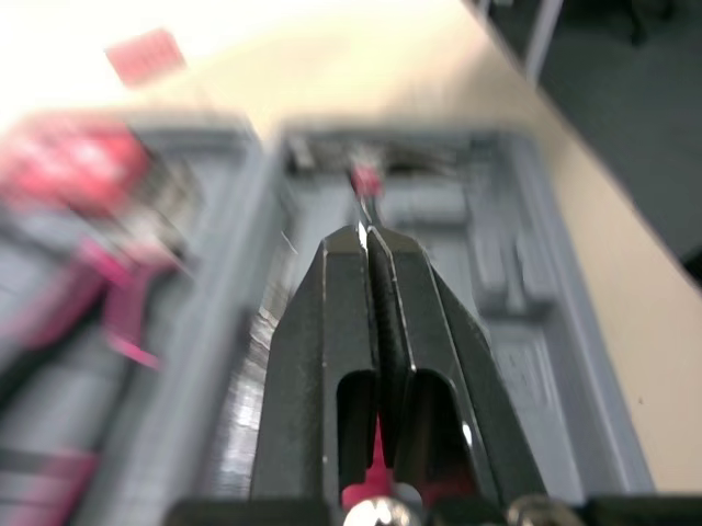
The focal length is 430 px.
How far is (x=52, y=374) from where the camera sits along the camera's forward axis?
138mm

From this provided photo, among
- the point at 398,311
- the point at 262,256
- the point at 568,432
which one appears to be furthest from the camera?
the point at 262,256

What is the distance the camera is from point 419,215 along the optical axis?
0.17 meters

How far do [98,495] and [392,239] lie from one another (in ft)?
0.34

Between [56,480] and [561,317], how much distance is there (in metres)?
0.15

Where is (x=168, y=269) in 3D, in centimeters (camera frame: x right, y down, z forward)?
(-6.8, 0.3, 16.0)

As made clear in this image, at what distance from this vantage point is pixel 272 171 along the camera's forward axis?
0.19 meters

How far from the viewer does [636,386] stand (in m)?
0.12

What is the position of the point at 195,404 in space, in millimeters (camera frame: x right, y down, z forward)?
(-45, 41, 123)

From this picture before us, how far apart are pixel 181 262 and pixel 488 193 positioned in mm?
124

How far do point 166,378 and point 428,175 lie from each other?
5.04 inches

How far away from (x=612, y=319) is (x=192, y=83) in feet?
0.96

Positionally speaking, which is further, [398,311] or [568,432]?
[568,432]

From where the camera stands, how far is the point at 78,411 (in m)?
0.13

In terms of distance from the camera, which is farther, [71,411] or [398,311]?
[71,411]

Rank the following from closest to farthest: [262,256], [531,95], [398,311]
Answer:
[398,311], [262,256], [531,95]

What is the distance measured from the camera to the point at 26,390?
0.13m

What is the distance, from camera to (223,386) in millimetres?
126

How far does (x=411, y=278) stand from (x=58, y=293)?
151 millimetres

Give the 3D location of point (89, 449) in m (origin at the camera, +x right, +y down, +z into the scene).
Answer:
(-0.074, 0.053, 0.120)

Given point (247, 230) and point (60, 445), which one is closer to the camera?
point (60, 445)

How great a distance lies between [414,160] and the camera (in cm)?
19.4

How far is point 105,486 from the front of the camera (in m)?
0.11
